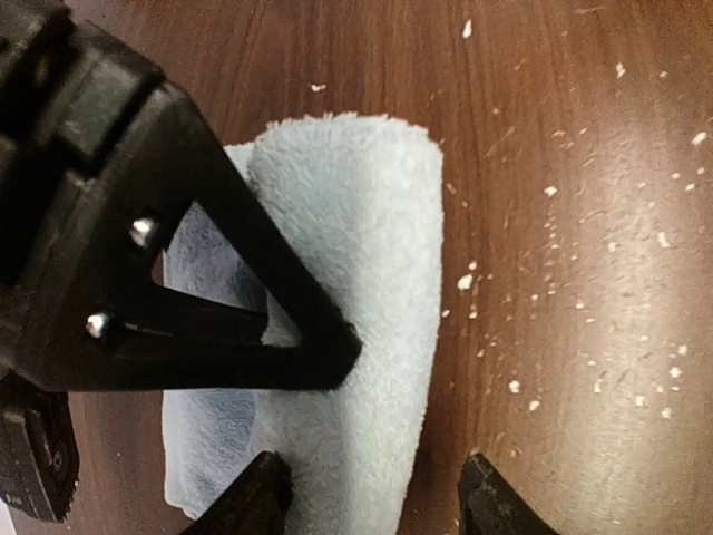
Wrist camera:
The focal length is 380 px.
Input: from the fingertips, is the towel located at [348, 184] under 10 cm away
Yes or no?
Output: Yes.
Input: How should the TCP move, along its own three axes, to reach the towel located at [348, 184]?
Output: 0.6 cm left, 7.0 cm up, 3.3 cm forward.
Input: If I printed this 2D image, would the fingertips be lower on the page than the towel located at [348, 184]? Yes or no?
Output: Yes.
